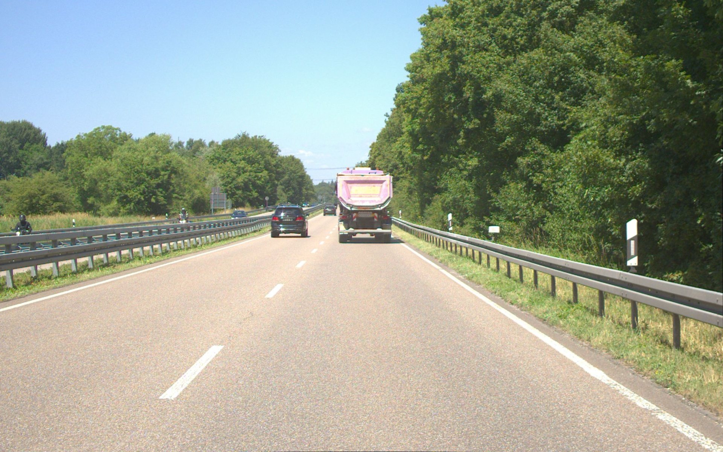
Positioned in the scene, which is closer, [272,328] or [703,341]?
[703,341]

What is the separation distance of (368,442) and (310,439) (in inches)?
17.7

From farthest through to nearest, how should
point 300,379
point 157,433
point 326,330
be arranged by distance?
point 326,330 > point 300,379 > point 157,433

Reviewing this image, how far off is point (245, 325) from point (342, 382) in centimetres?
565

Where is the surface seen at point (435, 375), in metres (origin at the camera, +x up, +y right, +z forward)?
(-1.39, 0.69, 11.73)

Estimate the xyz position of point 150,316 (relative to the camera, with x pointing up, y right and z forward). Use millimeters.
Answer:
(-1312, -2913, 18002)

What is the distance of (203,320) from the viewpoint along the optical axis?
1724cm

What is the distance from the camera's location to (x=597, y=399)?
1044cm

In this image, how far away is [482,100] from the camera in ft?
152

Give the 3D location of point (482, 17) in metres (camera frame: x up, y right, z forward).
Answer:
(7.58, 4.64, 48.36)

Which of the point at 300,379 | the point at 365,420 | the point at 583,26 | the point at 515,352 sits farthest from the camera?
the point at 583,26

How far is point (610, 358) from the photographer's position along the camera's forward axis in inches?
523

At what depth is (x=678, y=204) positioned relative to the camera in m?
20.4

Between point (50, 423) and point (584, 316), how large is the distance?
9.87m

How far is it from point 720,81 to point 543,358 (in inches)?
214

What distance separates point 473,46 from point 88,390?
3845cm

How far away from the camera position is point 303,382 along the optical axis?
11207 millimetres

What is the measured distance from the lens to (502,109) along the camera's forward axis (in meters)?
45.5

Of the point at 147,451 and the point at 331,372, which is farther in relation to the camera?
the point at 331,372

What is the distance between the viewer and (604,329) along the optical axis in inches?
595

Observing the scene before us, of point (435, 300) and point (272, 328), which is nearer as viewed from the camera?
point (272, 328)

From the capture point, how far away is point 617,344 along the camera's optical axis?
46.1ft

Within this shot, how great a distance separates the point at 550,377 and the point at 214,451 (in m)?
4.55
